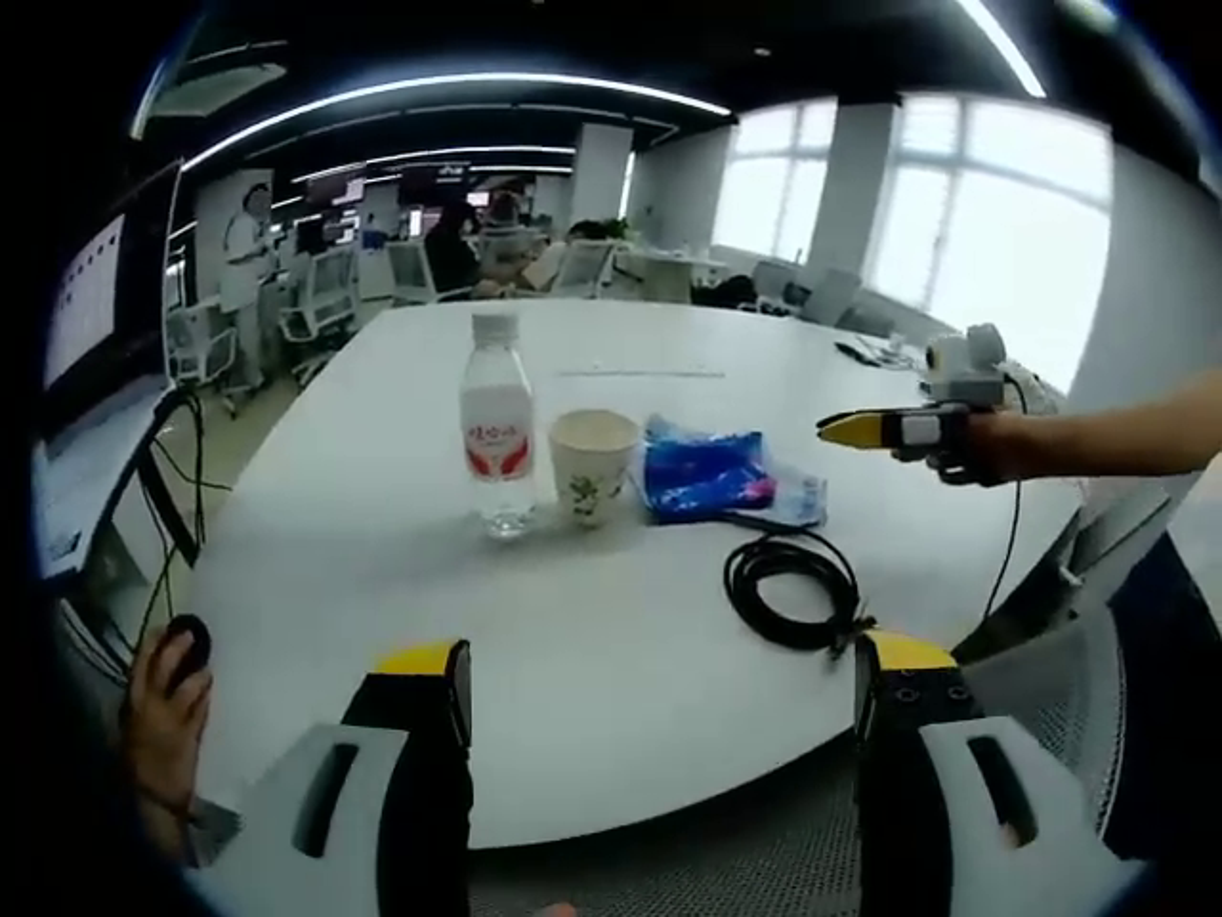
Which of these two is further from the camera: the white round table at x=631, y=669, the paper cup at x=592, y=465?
paper cup
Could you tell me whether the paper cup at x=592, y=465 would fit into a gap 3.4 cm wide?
No
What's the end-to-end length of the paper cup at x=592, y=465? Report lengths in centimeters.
10.0
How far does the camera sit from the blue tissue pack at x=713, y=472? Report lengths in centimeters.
39.2
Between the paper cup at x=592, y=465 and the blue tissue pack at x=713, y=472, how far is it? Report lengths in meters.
0.139
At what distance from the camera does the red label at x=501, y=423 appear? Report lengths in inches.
10.1
